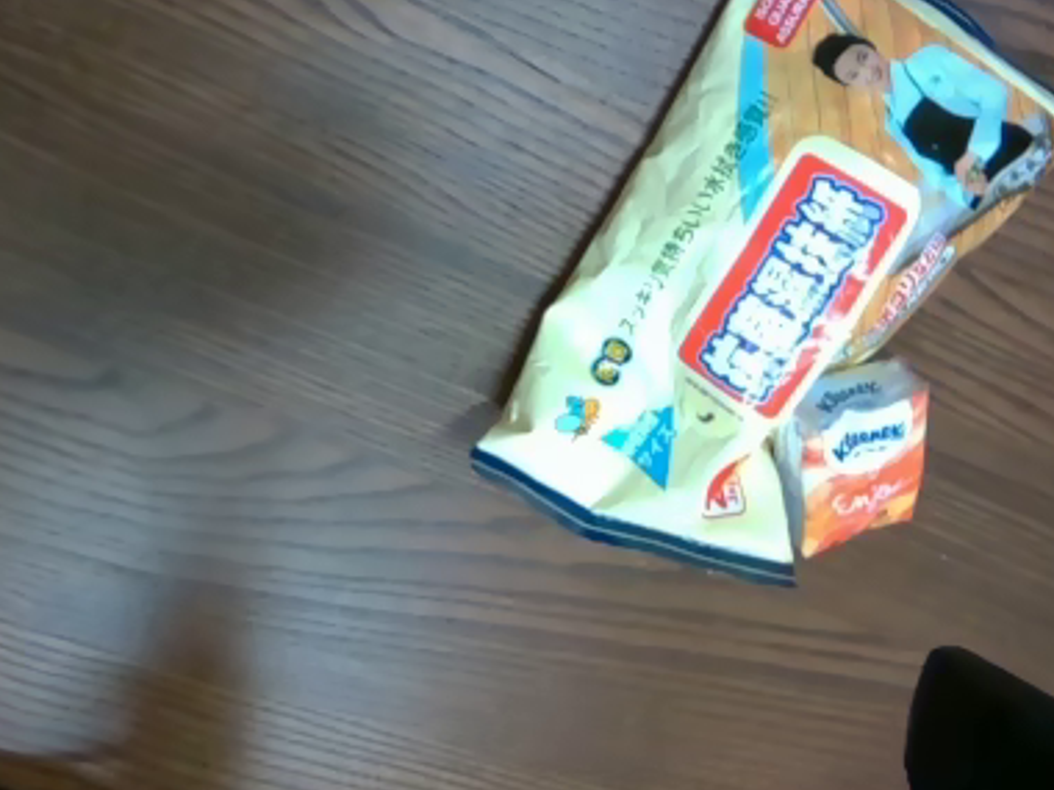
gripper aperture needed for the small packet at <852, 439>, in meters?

0.053

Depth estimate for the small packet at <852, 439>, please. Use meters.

0.344

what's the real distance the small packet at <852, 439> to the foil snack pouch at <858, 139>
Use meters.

0.112

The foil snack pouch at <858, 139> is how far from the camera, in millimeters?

321

